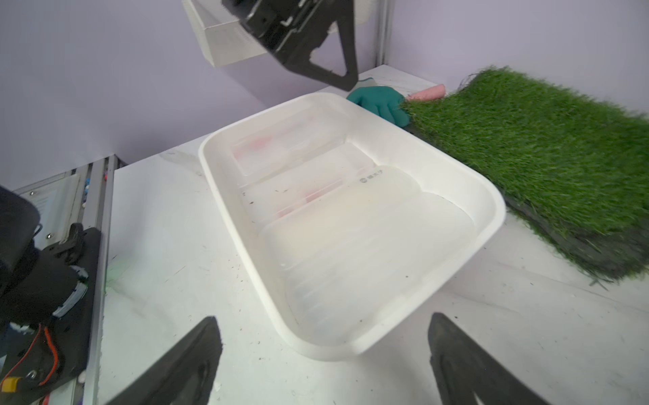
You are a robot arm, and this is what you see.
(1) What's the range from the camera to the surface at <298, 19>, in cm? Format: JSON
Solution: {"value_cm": 15.5}
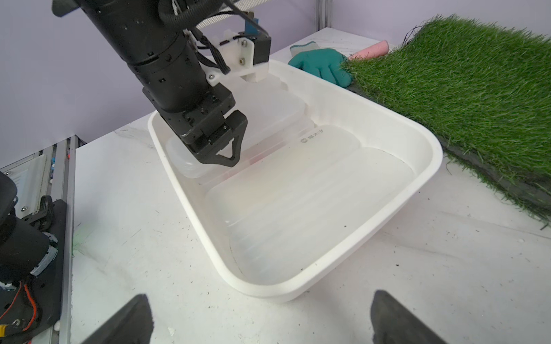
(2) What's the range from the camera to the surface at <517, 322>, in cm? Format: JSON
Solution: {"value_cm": 20.2}
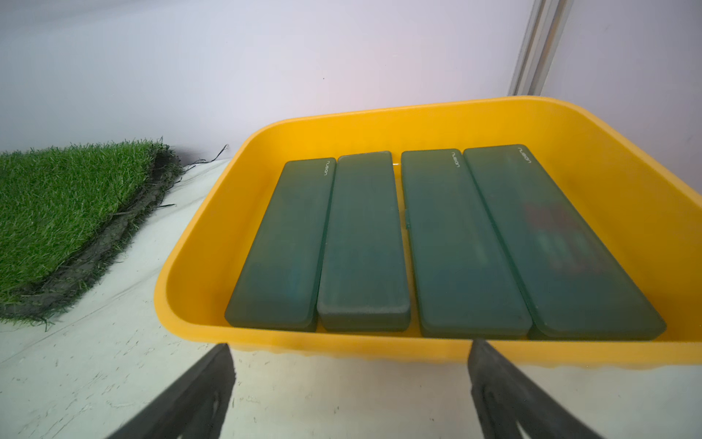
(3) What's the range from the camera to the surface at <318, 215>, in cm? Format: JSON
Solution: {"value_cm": 24.4}
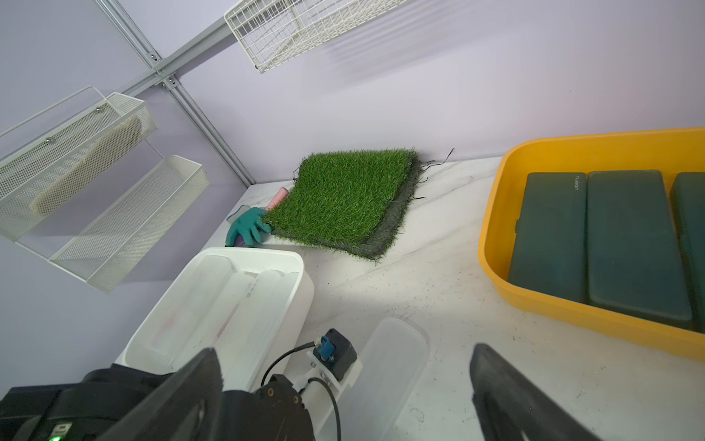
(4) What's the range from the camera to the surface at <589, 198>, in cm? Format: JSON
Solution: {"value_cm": 35.1}
